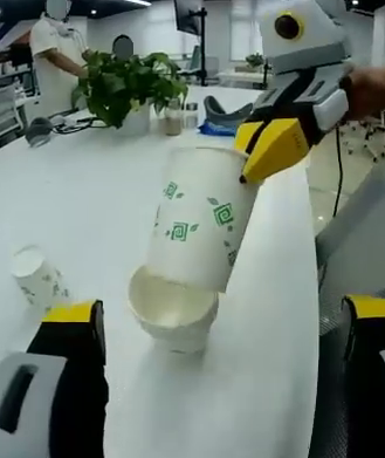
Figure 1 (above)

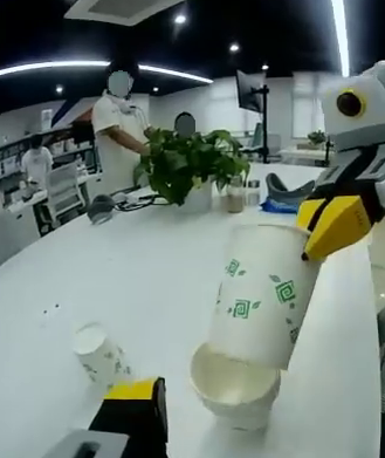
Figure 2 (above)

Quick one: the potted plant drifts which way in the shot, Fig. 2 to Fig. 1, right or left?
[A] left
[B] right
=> A
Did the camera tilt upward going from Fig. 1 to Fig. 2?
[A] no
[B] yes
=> B
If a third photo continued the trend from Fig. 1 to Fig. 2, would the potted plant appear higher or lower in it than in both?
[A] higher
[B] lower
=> B
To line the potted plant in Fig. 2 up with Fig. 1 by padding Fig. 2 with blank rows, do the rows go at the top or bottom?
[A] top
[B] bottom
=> B
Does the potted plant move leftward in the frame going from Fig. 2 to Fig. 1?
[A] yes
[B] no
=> A
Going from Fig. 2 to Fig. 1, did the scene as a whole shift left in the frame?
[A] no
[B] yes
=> B
